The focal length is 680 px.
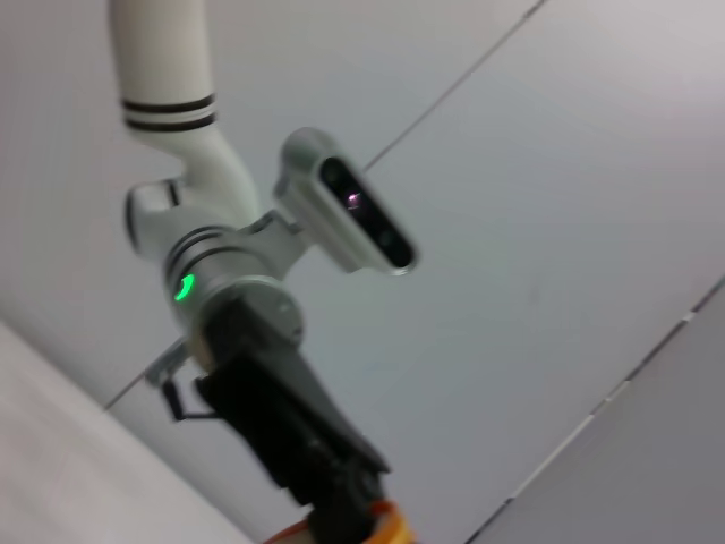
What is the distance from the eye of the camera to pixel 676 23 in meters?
0.852

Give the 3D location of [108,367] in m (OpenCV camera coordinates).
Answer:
(-0.281, 0.101, 0.742)

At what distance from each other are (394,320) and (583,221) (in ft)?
0.881

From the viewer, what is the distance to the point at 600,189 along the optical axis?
2.807 ft

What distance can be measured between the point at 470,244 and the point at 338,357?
0.208m

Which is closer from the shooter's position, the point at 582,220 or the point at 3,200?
the point at 3,200

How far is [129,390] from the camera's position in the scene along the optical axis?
2.471 feet

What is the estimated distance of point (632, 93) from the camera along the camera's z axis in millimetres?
850

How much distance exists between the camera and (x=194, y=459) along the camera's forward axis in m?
0.782

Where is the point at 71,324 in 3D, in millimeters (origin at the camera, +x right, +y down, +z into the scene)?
(-314, 54, 727)

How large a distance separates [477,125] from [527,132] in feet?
0.211

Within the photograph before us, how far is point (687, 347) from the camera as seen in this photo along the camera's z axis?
87.2 centimetres

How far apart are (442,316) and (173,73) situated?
488 mm

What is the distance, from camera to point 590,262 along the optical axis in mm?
865

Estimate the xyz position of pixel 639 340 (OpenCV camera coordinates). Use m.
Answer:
(0.349, 0.087, 0.896)

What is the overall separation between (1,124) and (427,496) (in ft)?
2.066

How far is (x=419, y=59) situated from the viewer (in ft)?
2.554

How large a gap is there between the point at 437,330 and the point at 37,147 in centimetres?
47.7

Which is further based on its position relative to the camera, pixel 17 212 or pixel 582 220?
pixel 582 220

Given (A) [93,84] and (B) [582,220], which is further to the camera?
(B) [582,220]

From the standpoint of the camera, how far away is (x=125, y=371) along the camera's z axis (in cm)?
74.7
